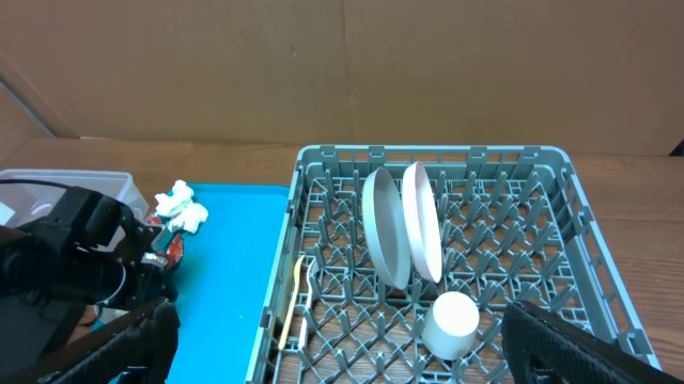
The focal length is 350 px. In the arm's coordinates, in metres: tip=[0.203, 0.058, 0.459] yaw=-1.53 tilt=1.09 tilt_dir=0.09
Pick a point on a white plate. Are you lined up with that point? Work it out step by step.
White plate: pixel (429, 271)
Going straight down, the gripper lands: below the image
Error right in the image ≈ 0.090 m
Error up in the image ≈ 0.173 m
Image right, in the arm's axes = (cos(yaw), sin(yaw)) = (cos(-1.53), sin(-1.53)) = (0.041, -0.999)
Image up, in the arm's axes = (-sin(yaw), cos(yaw)) = (0.999, 0.041)
Move = error right × image right + error up × image up = 0.090 × (0.041, -0.999) + 0.173 × (0.999, 0.041) = (0.177, -0.083) m
New position = tip + move = (0.203, 0.058) + (0.177, -0.083) = (0.380, -0.025) m
Length of the move = √(0.177² + (-0.083)²) = 0.195 m
Lined up (within 0.02 m)? 0.195 ≥ 0.02, so no
